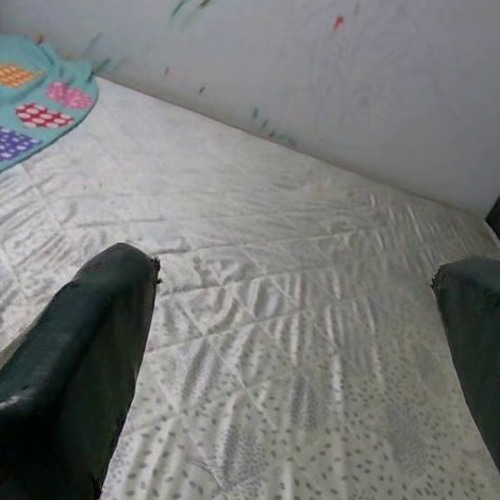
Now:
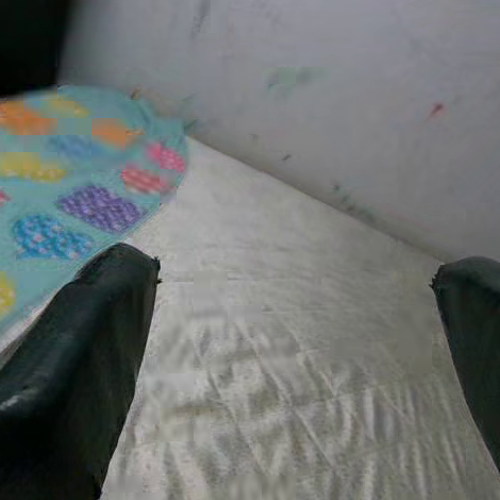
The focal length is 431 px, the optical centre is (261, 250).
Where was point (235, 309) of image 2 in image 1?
[126, 218]
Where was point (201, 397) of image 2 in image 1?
hidden
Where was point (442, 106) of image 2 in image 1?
[343, 19]
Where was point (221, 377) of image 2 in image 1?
hidden
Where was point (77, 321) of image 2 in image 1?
on the gripper
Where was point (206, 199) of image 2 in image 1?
[111, 131]
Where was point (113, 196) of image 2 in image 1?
[5, 130]
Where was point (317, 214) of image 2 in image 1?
[234, 140]
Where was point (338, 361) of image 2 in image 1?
[229, 256]
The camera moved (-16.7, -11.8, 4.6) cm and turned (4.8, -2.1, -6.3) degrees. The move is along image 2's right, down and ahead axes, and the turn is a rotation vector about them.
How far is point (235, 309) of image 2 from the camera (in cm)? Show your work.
Same point in image 1: (126, 218)
Lens distortion: small
With the camera's turn undone = (126, 218) rotated by (-4.8, 2.1, 6.3) degrees = (146, 241)
Disparity in x = 146 - 235 = -89 px
Pixels from centre = 146 - 261 = -115 px
Depth = (focal length * move right - pixels from centre * move ahead) / disparity = (431 * (-16.7) - (-115) * 4.6) / (-89) = (-7197.7 - (-529)) / (-89) = -6668.7 / (-89) = 74.9 cm
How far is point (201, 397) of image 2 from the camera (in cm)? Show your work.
Same point in image 1: hidden, so can't triangulate
Depth by eye ≈ 56.2 cm
